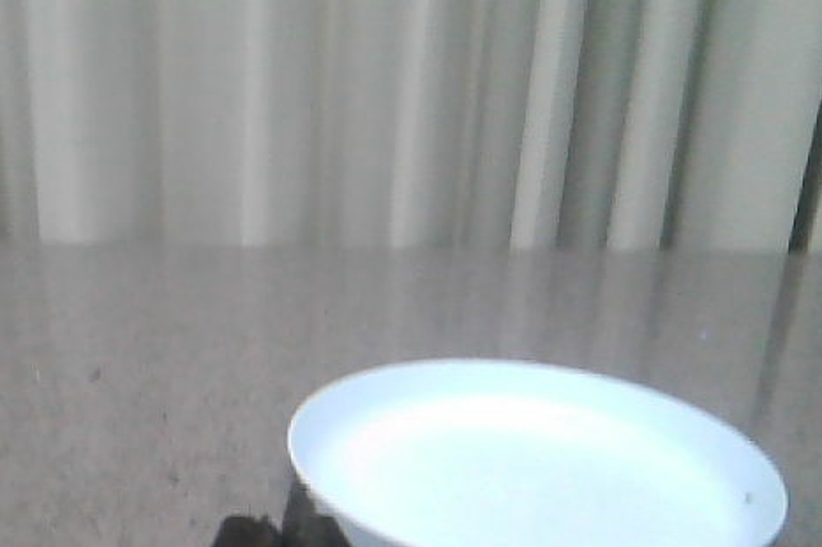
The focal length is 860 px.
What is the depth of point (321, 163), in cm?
75.2
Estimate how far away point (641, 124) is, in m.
0.732
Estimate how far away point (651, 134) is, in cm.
73.3
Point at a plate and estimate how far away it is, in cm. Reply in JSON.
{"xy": [512, 486], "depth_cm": 35.4}
